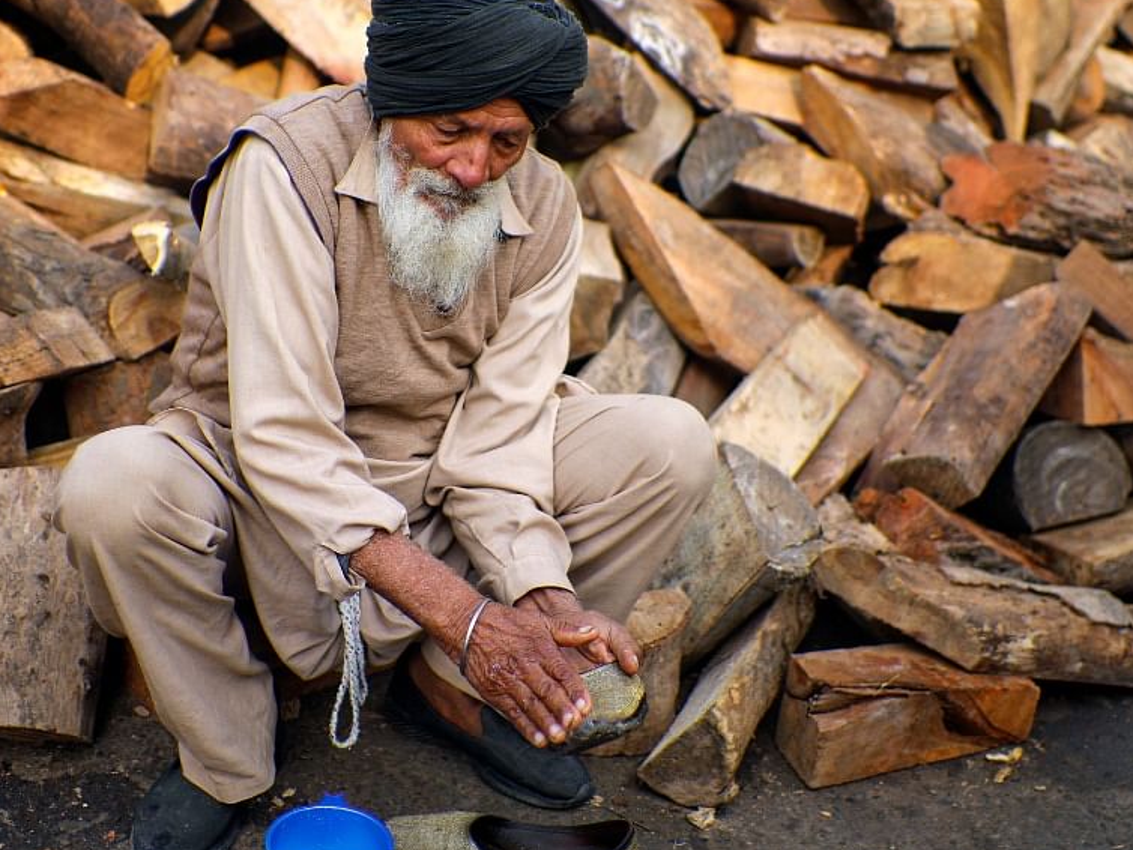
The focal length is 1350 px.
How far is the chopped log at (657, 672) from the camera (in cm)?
299.2
